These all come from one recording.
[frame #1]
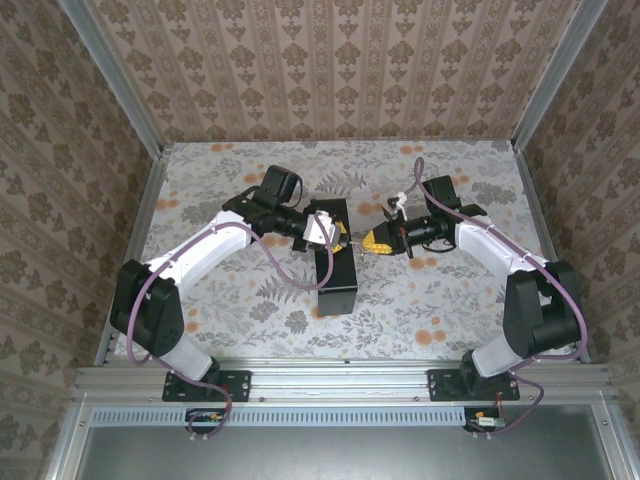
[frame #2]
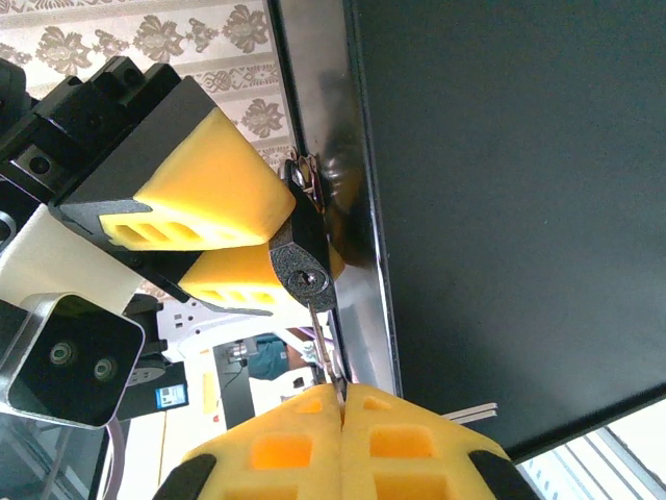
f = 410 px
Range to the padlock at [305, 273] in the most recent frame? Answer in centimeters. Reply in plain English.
About 10.9 cm.
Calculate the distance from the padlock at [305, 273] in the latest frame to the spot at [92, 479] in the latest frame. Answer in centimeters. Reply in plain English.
I'd say 435.4 cm.
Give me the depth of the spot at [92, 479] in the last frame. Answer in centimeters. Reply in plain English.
It's about 341.2 cm away.
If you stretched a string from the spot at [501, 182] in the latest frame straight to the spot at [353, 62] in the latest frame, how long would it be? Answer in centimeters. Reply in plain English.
I'd say 4.5 cm.
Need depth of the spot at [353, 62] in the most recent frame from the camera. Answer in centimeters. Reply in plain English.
The depth is 8.0 cm.
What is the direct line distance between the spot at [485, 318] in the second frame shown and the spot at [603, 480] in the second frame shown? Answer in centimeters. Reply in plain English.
Just about 29.0 cm.
